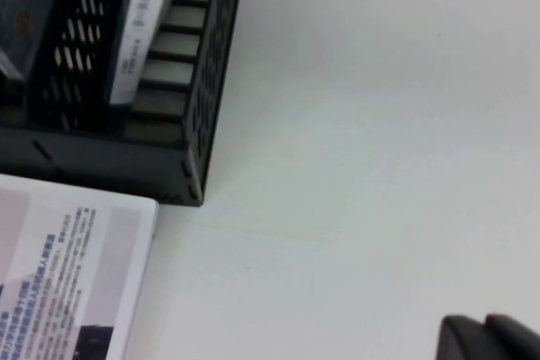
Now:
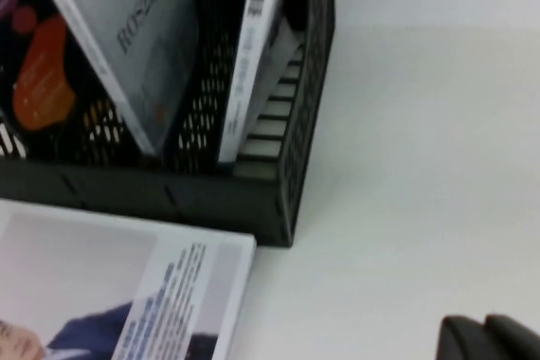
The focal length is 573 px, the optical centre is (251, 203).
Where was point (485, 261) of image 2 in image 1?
[424, 219]
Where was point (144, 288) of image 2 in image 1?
[17, 268]
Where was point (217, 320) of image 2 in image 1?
[111, 308]
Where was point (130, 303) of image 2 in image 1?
[0, 288]
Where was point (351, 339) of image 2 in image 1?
[273, 319]
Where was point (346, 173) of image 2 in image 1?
[268, 109]
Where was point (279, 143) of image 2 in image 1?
[188, 68]
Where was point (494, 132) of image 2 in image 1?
[441, 56]
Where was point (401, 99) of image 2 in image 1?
[335, 10]
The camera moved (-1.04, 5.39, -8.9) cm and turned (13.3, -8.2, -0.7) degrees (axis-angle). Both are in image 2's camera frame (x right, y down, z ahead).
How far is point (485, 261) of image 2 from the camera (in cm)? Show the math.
In image 1: (424, 219)
Lens distortion: small
Without the rotation = (424, 219) rotated by (-13.3, 8.2, 0.7) degrees = (526, 364)
Shift in y = 364 - 261 = 103 px
Pixels from centre = 364 - 203 = 161 px
Depth = (focal length * move down - pixels from centre * move ahead) / shift = (573 * 5.39 - 161 * (-8.9)) / 103 = (3088.47 - (-1432.9)) / 103 = 4521.37 / 103 = 43.9 cm
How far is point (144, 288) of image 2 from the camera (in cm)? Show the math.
In image 1: (17, 268)
Lens distortion: small
Without the rotation = (17, 268) rotated by (-13.3, 8.2, 0.7) degrees = (97, 400)
Shift in y = 400 - 288 = 112 px
Pixels from centre = 400 - 203 = 197 px
Depth = (focal length * move down - pixels from centre * move ahead) / shift = (573 * 5.39 - 197 * (-8.9)) / 112 = (3088.47 - (-1753.3)) / 112 = 4841.77 / 112 = 43.2 cm
